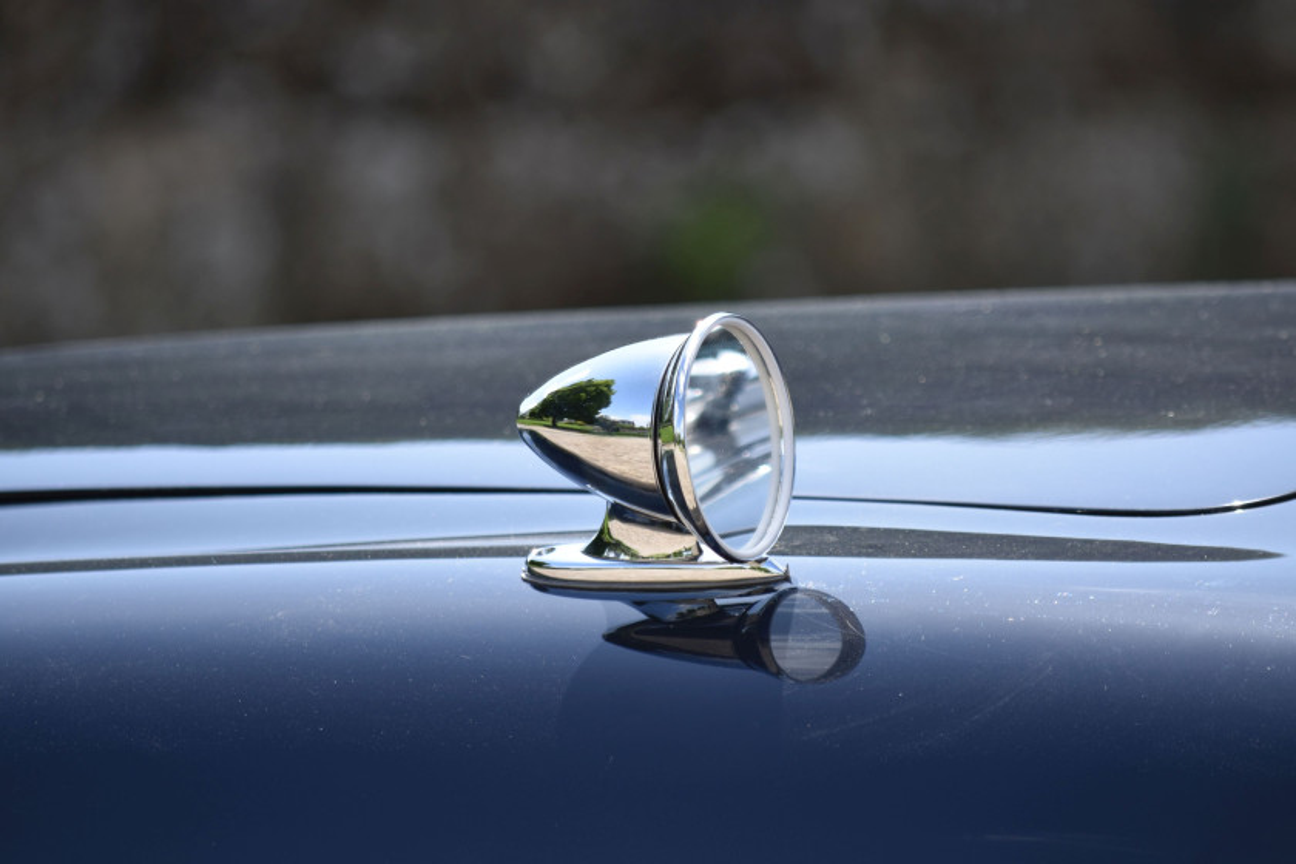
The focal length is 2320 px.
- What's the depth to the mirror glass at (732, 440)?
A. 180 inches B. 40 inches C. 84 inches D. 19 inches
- B. 40 inches
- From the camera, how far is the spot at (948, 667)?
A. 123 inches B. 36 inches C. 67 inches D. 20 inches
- B. 36 inches
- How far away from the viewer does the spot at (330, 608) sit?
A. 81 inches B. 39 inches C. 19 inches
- B. 39 inches
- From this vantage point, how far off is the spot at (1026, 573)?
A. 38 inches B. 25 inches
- A. 38 inches
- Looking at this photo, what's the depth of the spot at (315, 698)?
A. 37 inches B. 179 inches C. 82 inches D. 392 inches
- A. 37 inches
